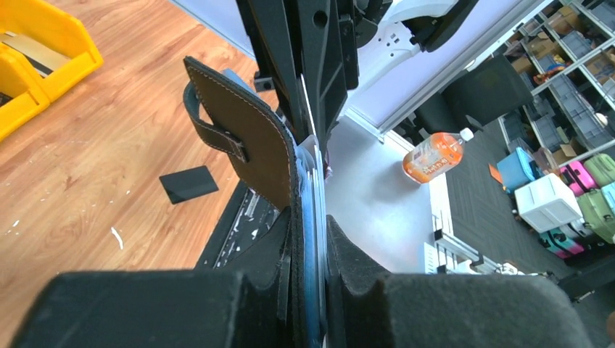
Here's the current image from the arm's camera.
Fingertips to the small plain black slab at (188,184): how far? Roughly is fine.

Roughly 42cm.

